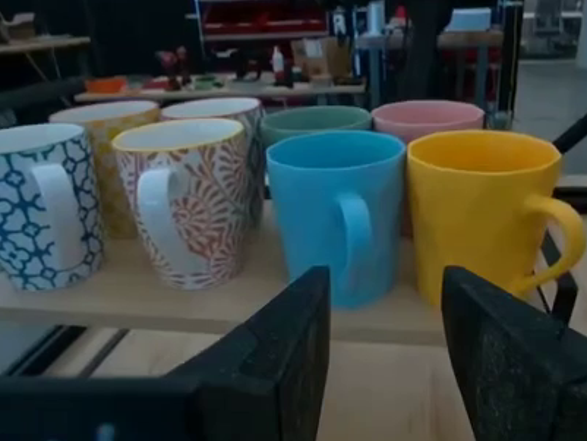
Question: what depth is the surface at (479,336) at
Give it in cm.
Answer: 8 cm

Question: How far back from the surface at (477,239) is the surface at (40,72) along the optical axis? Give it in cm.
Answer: 384 cm

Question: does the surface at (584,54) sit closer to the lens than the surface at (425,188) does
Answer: no

